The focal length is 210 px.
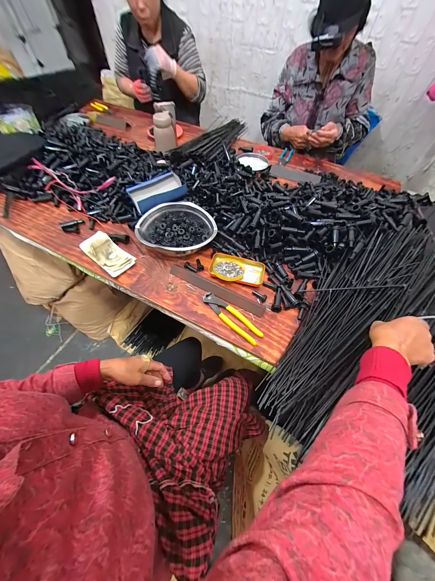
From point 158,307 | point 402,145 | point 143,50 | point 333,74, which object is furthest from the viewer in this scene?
point 402,145

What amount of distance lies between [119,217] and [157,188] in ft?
0.508

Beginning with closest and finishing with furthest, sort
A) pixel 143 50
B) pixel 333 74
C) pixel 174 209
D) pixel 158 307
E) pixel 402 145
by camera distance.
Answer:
pixel 158 307, pixel 174 209, pixel 333 74, pixel 143 50, pixel 402 145

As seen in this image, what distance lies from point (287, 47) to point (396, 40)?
0.655m

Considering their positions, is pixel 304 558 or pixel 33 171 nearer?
pixel 304 558

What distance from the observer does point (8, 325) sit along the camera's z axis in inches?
50.59

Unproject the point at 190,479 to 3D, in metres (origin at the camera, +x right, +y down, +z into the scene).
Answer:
(-0.055, 0.392, 0.437)

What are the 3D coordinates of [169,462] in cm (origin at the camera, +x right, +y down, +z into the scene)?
(-10.0, 35.6, 43.7)

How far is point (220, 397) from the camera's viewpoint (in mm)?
597

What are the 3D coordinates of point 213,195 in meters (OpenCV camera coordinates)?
(-0.011, -0.307, 0.683)

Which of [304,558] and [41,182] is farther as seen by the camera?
[41,182]

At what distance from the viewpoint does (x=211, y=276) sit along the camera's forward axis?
1.866ft

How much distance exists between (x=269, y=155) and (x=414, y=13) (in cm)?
121.7

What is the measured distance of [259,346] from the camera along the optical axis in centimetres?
47.5

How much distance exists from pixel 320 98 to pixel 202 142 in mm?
669

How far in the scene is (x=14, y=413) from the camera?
0.696 feet

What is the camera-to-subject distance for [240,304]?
53.0 centimetres

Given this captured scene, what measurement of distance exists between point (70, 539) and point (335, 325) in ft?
1.646

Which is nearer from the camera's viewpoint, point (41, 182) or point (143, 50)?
point (41, 182)

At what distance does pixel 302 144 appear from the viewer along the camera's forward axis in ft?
3.354

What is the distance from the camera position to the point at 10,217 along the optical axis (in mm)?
690

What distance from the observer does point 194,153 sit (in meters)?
0.812

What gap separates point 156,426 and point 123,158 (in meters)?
0.916
